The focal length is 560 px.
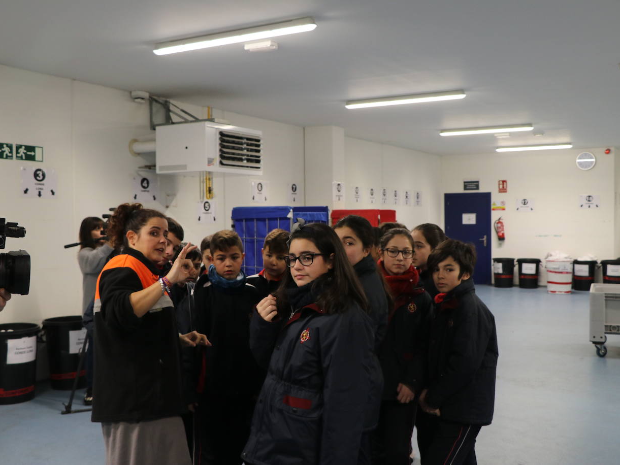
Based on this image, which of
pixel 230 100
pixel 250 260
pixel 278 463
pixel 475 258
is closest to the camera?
pixel 278 463

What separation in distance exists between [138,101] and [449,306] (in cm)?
483

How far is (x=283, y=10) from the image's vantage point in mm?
3857

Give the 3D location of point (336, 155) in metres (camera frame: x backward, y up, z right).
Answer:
(-8.88, 1.24, 0.43)

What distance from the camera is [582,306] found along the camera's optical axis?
30.7ft

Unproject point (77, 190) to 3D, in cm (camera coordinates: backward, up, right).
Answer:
(-567, 42, -234)

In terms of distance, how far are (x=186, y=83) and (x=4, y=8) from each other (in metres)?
2.29

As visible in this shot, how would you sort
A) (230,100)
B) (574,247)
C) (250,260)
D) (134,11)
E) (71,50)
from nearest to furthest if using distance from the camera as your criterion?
(134,11), (71,50), (250,260), (230,100), (574,247)

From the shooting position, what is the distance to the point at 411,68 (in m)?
5.43

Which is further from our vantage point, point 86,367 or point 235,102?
point 235,102

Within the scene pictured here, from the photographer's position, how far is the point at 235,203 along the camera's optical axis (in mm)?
7631

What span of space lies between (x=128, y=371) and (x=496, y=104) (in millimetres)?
6320

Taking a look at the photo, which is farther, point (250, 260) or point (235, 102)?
point (235, 102)

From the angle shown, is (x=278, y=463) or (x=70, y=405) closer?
(x=278, y=463)

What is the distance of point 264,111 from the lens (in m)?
7.54

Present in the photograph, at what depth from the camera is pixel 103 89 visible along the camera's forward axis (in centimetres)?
589

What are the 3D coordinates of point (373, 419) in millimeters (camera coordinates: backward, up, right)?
(-2017, -681, 231)

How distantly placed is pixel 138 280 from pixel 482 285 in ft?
38.1

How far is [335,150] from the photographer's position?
886cm

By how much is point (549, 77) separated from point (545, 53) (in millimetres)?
981

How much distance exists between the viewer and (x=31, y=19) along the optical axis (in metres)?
3.95

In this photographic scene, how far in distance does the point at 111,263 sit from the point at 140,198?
4.17 m

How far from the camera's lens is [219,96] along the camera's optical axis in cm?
658
